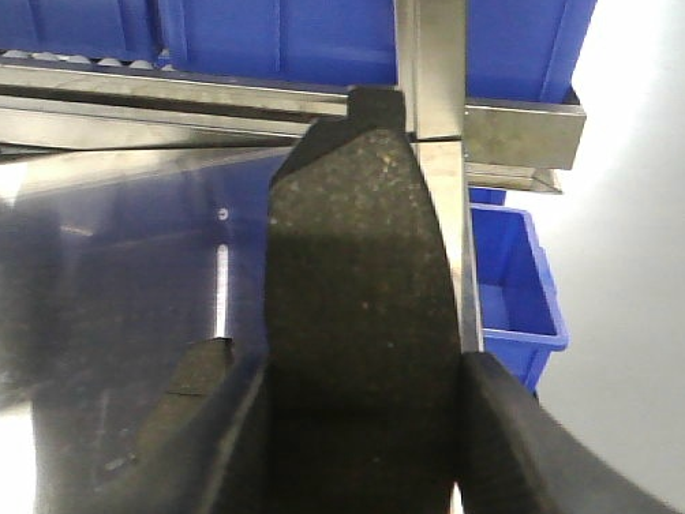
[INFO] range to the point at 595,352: 1.53 metres
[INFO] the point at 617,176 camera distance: 2.10 metres
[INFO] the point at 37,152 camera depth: 0.70 metres
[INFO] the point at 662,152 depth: 2.19 metres
